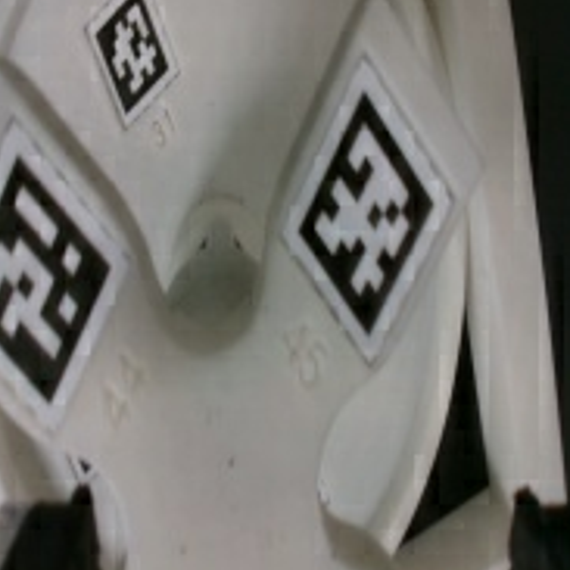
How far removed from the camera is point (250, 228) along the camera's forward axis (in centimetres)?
20.0

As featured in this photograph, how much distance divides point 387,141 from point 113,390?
60 mm

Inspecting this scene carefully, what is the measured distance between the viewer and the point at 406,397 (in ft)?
0.741

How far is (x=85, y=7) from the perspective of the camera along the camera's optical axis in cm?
18.5

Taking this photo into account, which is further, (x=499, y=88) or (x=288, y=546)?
(x=499, y=88)

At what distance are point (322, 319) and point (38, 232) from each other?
0.179ft

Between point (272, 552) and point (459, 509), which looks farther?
point (459, 509)

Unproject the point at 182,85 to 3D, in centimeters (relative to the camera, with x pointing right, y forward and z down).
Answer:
(-4.1, 19.4, -4.5)

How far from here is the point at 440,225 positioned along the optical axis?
100 millimetres

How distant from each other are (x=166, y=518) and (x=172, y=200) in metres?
0.111

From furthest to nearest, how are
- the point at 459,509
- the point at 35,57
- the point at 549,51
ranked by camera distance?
the point at 459,509 → the point at 549,51 → the point at 35,57

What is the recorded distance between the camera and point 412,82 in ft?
0.312

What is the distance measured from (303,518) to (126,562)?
0.037 meters

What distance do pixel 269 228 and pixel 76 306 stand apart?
0.124 ft

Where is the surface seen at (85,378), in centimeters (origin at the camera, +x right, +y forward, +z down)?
(-3.9, 9.4, 1.0)

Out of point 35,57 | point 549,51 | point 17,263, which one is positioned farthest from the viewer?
point 549,51

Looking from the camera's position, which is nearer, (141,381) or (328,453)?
(141,381)

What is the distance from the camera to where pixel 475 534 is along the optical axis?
232 millimetres

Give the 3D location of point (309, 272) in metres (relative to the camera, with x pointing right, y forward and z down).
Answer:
(0.005, 0.098, -0.001)

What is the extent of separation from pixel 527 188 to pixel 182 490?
15.3 cm

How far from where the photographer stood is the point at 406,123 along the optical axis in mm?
96

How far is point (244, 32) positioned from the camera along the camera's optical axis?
7.65 inches

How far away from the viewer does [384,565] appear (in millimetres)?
116
